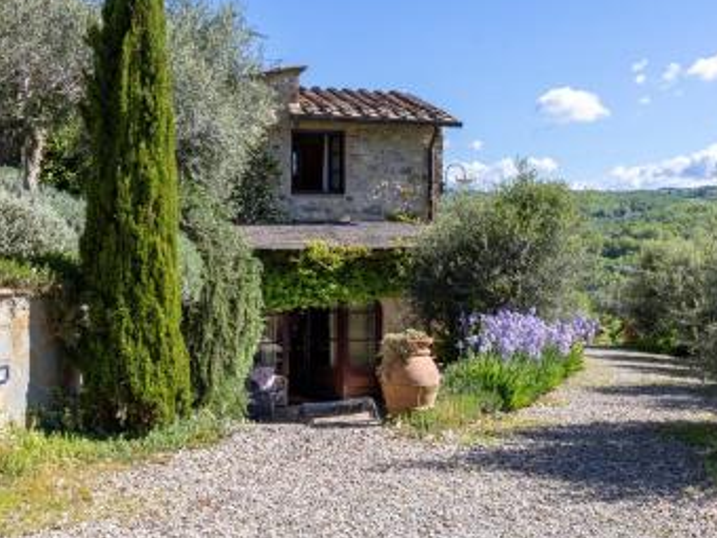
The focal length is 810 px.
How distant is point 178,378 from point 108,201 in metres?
2.03

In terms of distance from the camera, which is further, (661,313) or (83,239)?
(661,313)

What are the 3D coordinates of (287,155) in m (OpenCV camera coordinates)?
(-1.40, -2.34, 16.83)

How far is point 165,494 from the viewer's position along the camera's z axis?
7010 mm

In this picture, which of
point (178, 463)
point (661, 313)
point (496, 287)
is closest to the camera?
point (178, 463)

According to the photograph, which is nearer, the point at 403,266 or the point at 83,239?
the point at 83,239

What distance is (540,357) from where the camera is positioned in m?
12.6

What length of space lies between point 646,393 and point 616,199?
48.7 m

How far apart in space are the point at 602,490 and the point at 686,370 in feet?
40.9

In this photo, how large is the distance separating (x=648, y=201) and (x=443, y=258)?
48.5 meters

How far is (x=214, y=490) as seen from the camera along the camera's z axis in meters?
7.12

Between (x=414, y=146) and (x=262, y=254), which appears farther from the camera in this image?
(x=414, y=146)

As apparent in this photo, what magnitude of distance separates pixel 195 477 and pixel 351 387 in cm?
826

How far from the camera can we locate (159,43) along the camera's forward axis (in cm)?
918

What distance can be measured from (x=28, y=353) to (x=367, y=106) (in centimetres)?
1024

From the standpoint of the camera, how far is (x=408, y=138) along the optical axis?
56.5 feet

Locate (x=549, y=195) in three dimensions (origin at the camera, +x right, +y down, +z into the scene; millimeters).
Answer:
(3457, -1335, 14358)

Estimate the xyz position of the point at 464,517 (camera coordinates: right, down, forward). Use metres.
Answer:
(0.81, 1.86, 6.13)

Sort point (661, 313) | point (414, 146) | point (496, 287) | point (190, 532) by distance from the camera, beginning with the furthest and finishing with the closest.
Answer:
point (661, 313) > point (414, 146) > point (496, 287) > point (190, 532)

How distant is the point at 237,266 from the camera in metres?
10.5

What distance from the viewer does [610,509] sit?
6231 mm

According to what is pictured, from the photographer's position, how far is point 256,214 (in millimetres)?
16656

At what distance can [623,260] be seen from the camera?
2771 cm
